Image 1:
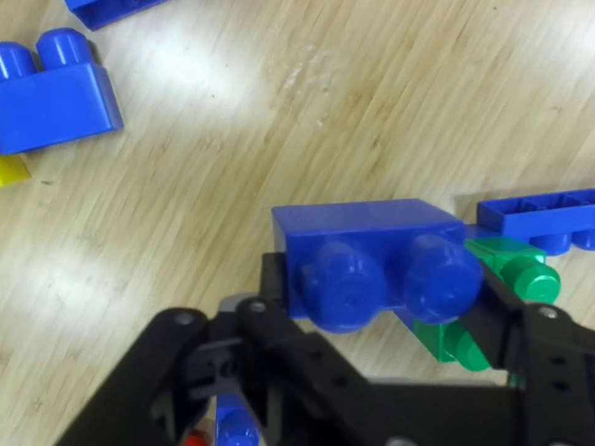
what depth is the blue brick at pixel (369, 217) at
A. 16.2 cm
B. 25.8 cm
A
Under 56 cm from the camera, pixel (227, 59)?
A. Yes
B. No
A
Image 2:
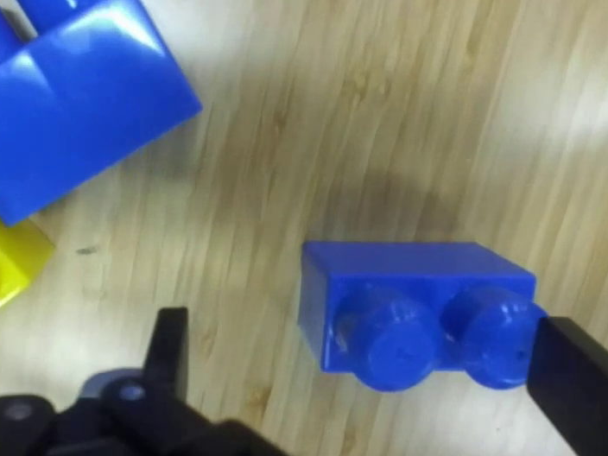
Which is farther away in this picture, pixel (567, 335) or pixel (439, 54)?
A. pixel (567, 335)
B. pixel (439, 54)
B
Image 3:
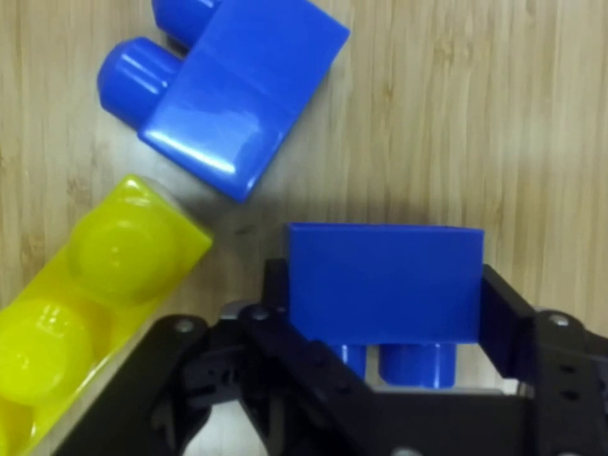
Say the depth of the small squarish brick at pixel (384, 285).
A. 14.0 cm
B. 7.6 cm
A
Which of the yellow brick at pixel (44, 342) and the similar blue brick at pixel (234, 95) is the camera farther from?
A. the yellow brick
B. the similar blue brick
B
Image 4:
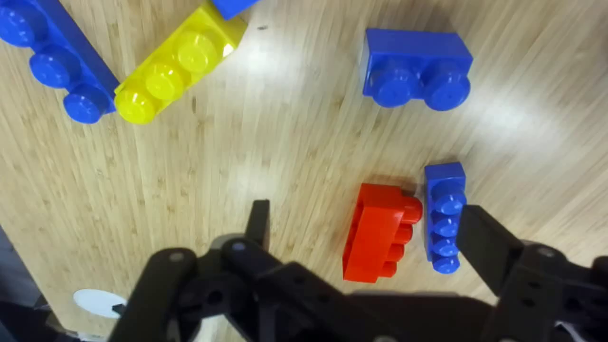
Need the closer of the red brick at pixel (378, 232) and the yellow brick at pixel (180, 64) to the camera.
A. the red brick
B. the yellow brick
B
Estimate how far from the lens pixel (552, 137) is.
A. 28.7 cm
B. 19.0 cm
A
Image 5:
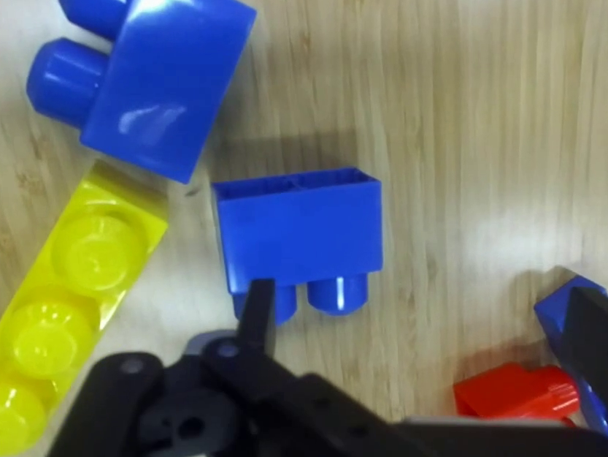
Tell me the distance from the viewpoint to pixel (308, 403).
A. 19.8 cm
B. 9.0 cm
B
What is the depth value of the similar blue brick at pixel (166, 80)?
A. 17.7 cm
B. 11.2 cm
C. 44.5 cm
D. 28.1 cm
A
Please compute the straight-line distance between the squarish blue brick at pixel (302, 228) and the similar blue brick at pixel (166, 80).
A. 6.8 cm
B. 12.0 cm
A
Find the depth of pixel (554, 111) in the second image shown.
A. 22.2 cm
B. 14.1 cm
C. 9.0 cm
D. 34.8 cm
A
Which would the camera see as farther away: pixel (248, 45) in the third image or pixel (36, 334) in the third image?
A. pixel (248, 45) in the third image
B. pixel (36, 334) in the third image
A
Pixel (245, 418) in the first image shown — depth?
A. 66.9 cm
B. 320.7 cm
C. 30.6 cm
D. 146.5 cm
C
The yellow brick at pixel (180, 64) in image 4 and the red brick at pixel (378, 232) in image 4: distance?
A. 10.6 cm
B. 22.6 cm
B
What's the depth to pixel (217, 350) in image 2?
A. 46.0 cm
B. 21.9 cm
B
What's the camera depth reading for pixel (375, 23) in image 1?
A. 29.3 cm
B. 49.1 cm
A
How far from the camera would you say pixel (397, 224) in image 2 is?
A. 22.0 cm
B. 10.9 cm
A
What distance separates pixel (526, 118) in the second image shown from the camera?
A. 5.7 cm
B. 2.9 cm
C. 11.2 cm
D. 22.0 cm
D
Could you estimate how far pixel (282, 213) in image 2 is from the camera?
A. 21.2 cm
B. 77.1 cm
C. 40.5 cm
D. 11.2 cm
A
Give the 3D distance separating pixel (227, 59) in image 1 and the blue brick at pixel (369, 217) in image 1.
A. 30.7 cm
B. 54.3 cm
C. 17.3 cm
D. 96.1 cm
C
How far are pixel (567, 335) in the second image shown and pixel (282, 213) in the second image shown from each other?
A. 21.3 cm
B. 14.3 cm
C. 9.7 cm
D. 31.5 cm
C
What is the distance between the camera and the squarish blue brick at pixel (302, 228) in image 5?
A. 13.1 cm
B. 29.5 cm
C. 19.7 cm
C
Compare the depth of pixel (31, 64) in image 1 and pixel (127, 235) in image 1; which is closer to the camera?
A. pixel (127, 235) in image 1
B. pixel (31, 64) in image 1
B
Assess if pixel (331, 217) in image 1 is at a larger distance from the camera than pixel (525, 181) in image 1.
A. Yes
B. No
B
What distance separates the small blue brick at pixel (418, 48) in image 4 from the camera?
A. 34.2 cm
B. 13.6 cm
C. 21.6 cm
C
